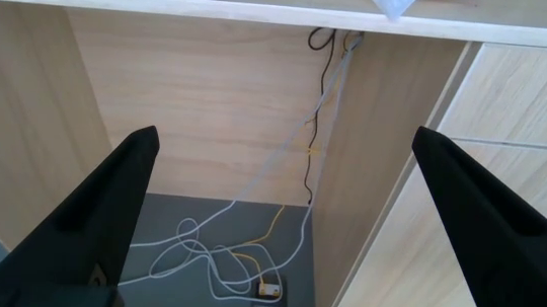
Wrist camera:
Can you tell how far the surface at (119,14) is from the camera?
A) 127.5cm
B) 86.2cm

B

Which is nearer in depth, the surface at (520,168) or the surface at (167,216)?
A) the surface at (167,216)
B) the surface at (520,168)

B

closer to camera: the surface at (37,19) or the surface at (324,154)?
A) the surface at (324,154)
B) the surface at (37,19)

B

Tell me the distance from the viewpoint to the surface at (249,219).
A) 228.6cm
B) 127.4cm

B

Estimate how far from the lens the surface at (172,215) is.
A) 344.2cm
B) 127.5cm
C) 565.6cm
D) 209.5cm

B

